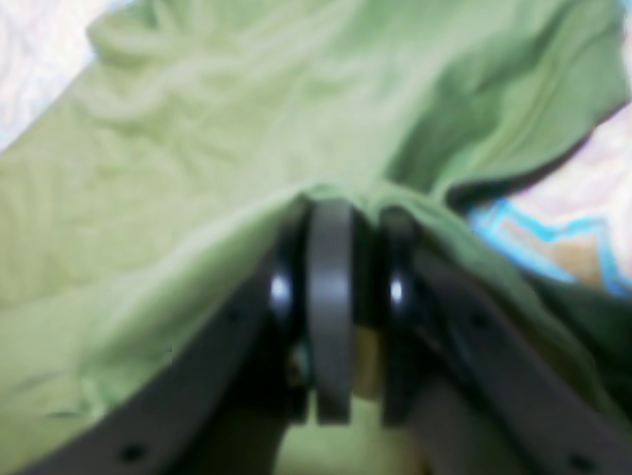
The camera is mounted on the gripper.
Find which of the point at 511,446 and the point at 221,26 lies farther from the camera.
the point at 221,26
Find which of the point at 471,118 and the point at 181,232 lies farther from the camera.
the point at 181,232
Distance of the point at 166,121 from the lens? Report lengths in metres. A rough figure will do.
about 0.32 m
